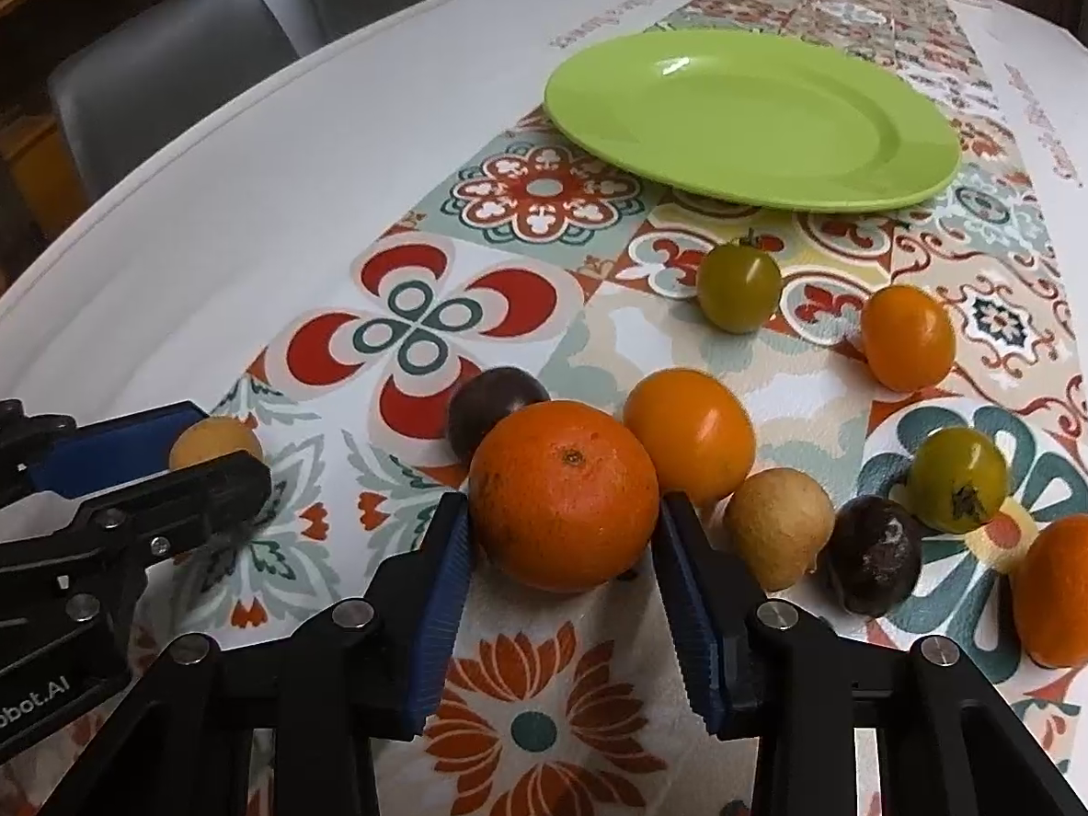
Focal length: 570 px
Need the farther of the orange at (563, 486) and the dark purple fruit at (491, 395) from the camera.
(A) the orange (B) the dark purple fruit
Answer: B
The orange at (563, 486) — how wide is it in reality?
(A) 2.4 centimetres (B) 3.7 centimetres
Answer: B
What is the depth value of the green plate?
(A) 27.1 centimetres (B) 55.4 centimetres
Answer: A
